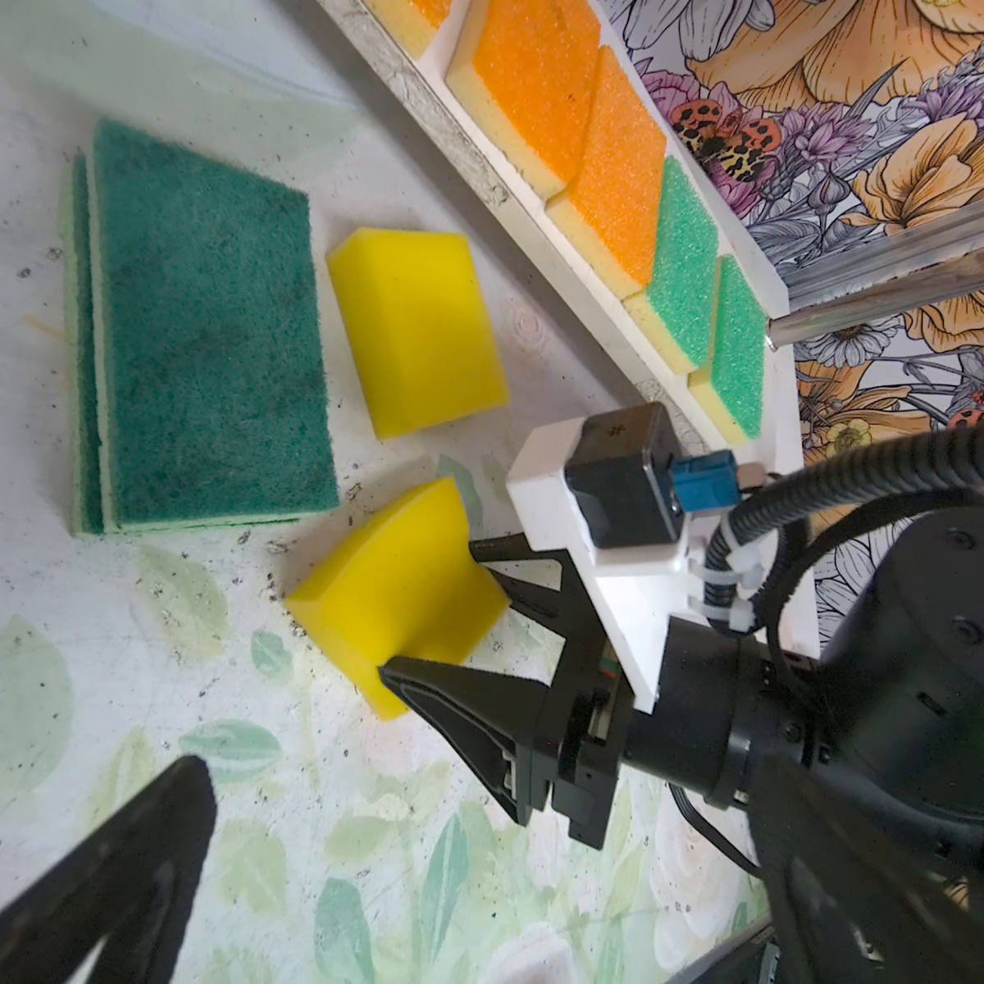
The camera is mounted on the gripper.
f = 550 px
If a vertical line swept across the image from right to left, which would it hit last: the yellow foam sponge at <398, 596> or the orange sponge at <606, 207>?
(A) the orange sponge
(B) the yellow foam sponge
=> B
If the dark green sponge at <207, 302> slides left in the image, does the sideways gap between it and the orange sponge at <606, 207> get smaller?
(A) yes
(B) no
=> B
In which direction, left or right, would the dark green sponge at <207, 302> travel across the frame if it were brought toward the middle?
(A) right
(B) left
=> A
If a depth cutoff kept only the closer of the dark green sponge at <207, 302> and the orange sponge at <606, 207>, would the dark green sponge at <207, 302> be cut out?
(A) yes
(B) no
=> B
